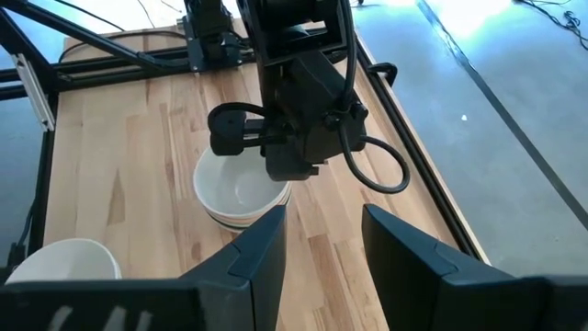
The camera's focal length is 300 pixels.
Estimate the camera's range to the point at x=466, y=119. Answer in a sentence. Along the camera's viewing axis, the point at x=466, y=119 is 1869 millimetres out.
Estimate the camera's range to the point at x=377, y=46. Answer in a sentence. Along the camera's viewing axis, the point at x=377, y=46 is 2157 millimetres out.
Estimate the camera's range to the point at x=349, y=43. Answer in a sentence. Along the camera's viewing axis, the point at x=349, y=43 is 249 millimetres out.
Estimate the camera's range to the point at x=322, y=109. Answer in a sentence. Along the camera's viewing axis, the point at x=322, y=109 is 243 millimetres out.
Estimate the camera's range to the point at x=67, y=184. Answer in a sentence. Along the camera's viewing axis, the point at x=67, y=184 is 576 millimetres out.
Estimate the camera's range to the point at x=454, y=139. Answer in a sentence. Along the camera's viewing axis, the point at x=454, y=139 is 1785 millimetres out.
